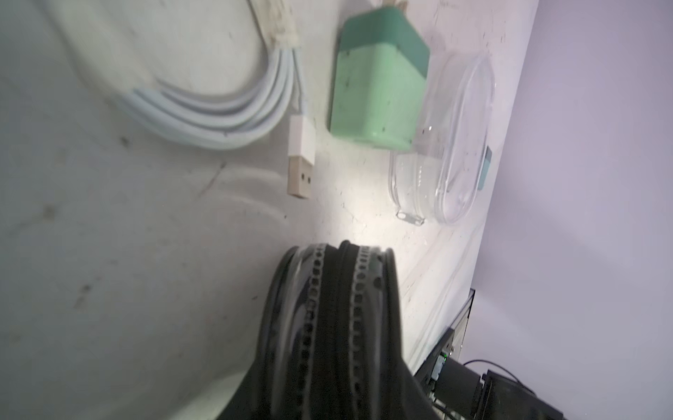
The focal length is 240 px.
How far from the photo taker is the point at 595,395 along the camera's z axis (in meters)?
0.514

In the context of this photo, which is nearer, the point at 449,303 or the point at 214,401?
the point at 214,401

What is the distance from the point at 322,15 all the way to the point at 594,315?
2.384ft

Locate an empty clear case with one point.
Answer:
[448,152]

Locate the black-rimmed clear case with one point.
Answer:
(328, 308)

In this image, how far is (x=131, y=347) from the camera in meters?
0.067

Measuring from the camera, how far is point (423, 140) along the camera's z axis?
0.140 m

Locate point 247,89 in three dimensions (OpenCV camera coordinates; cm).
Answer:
(-2.9, -3.6, 7.6)

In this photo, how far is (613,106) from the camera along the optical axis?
47.3 cm

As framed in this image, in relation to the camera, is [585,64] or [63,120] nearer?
[63,120]

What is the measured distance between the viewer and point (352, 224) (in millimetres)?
139

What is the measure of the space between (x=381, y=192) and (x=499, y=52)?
12.65 inches

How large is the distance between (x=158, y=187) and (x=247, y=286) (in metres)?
0.046

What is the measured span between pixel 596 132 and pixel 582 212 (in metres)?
0.151

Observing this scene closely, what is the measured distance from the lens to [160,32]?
57 mm

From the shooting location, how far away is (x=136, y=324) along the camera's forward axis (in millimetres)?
67

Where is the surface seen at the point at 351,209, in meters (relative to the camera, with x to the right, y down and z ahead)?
(0.008, 0.000, 0.136)

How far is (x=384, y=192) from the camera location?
16.1cm

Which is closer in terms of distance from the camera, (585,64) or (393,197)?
(393,197)
